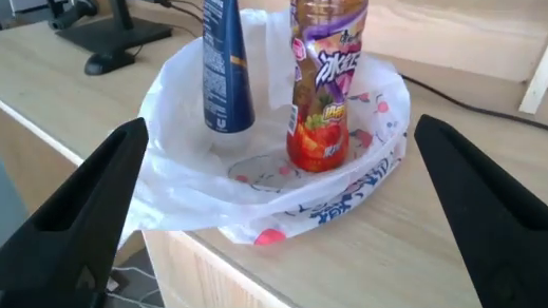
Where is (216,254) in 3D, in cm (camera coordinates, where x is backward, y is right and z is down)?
(-27.9, -4.6, 8.2)

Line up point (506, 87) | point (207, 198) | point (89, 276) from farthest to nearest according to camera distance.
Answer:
1. point (506, 87)
2. point (207, 198)
3. point (89, 276)

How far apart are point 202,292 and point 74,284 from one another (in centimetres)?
29.2

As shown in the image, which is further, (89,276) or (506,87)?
(506,87)

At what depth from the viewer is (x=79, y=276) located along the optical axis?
72 millimetres

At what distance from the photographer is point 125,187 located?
0.099 metres

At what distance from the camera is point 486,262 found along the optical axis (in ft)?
0.296

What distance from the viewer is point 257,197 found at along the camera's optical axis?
0.273 meters

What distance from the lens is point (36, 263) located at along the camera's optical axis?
0.064 metres

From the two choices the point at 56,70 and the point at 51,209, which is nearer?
the point at 51,209

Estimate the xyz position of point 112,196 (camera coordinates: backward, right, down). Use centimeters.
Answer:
(-9.0, -4.3, 1.1)

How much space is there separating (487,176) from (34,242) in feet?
0.358

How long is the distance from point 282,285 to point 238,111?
0.425ft

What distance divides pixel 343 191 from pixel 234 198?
0.094 meters

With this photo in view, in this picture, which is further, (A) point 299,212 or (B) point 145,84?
(B) point 145,84

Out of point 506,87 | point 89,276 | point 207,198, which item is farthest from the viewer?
point 506,87

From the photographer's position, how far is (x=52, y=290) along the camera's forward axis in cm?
6.2

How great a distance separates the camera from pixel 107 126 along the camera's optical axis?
0.403m

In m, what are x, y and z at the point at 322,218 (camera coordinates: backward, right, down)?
(-0.278, 0.039, 0.052)

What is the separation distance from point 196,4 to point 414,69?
509mm

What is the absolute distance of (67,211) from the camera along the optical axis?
0.264ft

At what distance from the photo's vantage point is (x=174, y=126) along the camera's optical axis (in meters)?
0.250

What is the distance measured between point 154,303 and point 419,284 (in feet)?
3.956
